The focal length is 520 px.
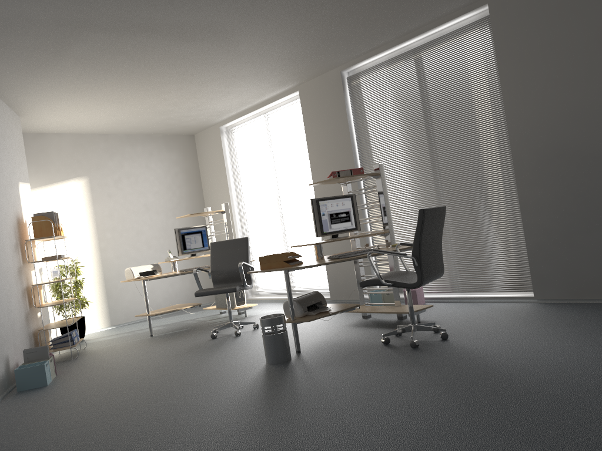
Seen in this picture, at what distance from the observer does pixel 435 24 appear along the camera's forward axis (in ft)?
18.0

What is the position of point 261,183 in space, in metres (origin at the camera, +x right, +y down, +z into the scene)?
(-0.61, -0.65, 8.10)

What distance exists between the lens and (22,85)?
5.52 metres

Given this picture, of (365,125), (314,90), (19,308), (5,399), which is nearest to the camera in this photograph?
(5,399)

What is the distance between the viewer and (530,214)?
16.3ft

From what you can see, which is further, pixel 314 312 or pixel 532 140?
pixel 532 140

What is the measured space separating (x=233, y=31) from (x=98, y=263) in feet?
14.8

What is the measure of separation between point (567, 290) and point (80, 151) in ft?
22.2

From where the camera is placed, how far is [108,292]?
792 cm

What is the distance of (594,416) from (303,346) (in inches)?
105

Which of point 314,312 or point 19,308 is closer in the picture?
point 314,312

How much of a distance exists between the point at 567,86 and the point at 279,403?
3.68 m

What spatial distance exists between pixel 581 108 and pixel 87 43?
14.5ft

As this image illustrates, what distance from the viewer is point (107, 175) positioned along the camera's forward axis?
811cm

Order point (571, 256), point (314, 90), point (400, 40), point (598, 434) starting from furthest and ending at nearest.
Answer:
point (314, 90), point (400, 40), point (571, 256), point (598, 434)

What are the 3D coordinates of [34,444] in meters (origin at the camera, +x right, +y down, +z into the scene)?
(-1.59, 1.31, 3.11)

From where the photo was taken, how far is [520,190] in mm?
5009

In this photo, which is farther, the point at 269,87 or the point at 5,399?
the point at 269,87

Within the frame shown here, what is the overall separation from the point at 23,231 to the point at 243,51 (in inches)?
127

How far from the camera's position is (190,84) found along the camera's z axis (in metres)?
6.37

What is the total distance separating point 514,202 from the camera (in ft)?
16.9

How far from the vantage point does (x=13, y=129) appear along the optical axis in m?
6.22

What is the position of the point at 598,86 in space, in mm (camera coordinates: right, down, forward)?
(2521, -1185, 4423)
